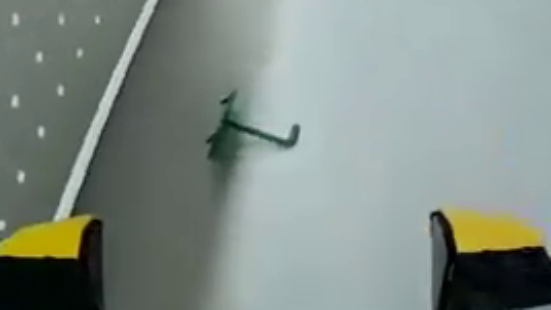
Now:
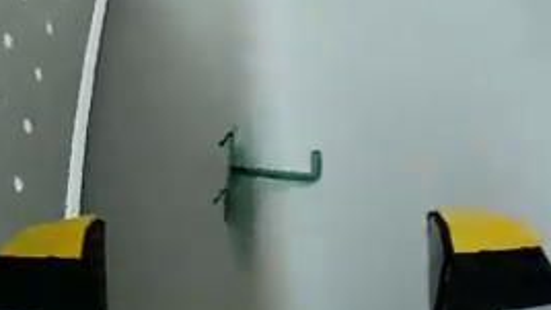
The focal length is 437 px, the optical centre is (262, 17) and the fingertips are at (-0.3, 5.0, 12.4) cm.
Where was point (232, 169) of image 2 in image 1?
[225, 121]
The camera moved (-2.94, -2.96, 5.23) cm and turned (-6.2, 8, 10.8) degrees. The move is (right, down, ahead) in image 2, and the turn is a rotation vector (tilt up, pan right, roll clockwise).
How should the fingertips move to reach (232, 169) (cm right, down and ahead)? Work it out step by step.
In image 1: (225, 121)
Lens distortion: small
With the camera's turn undone = (225, 121) rotated by (6.2, -8, -10.8) degrees = (180, 85)
Shift in y = 85 - 169 = -84 px
Pixels from centre = 85 - 17 = 68 px
Depth = (focal length × move down - pixels from centre × move ahead) / shift = (437 × (-2.96) - 68 × 5.23) / (-84) = (-1293.52 - 355.64) / (-84) = -1649.16 / (-84) = 19.6 cm
Right of the camera ≈ -1.4 cm
Down from the camera ≈ 7.1 cm
Offset = (right, down, depth) - fingertips = (-1.4, 7.1, 19.6) - (-0.3, 5.0, 12.4) = (-1.1, 2.1, 7.2) cm
Between the fingers? no
